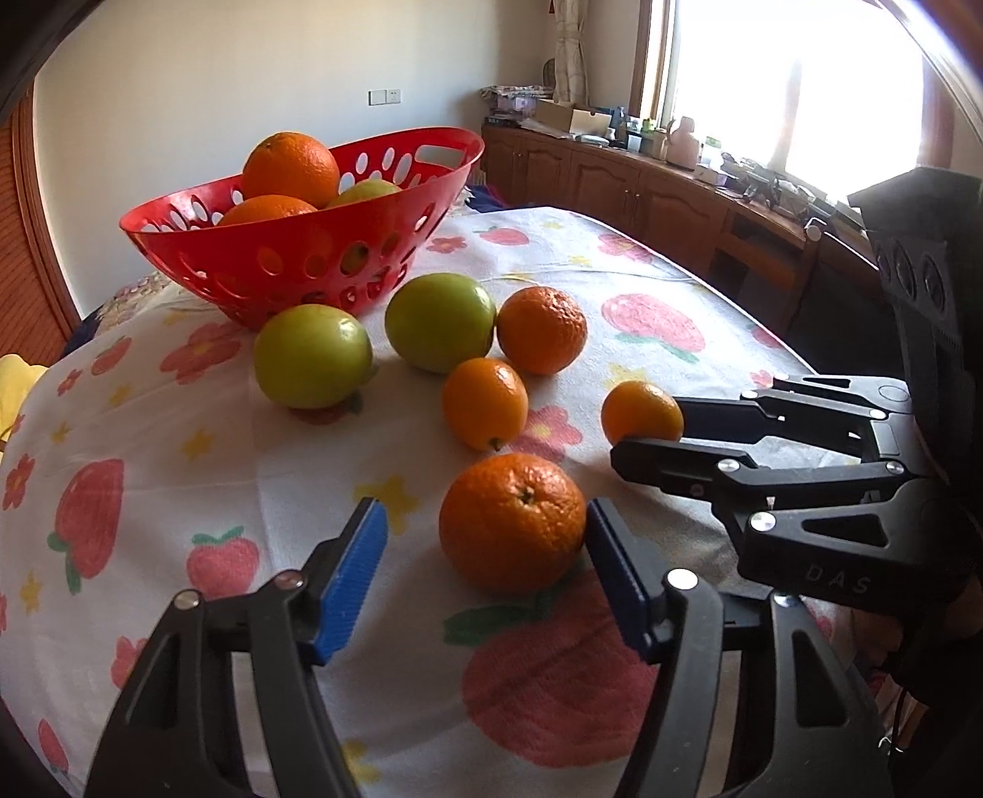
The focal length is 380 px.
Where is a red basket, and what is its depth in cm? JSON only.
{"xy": [394, 228], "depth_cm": 16.2}
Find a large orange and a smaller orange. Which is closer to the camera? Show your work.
Large orange: at (512, 522), depth ≈ 9.7 cm
Smaller orange: at (486, 402), depth ≈ 14.2 cm
Depths: 9.7 < 14.2
Closer to the camera: large orange
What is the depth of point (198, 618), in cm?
5.3
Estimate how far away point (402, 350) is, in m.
0.176
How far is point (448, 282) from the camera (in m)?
0.169
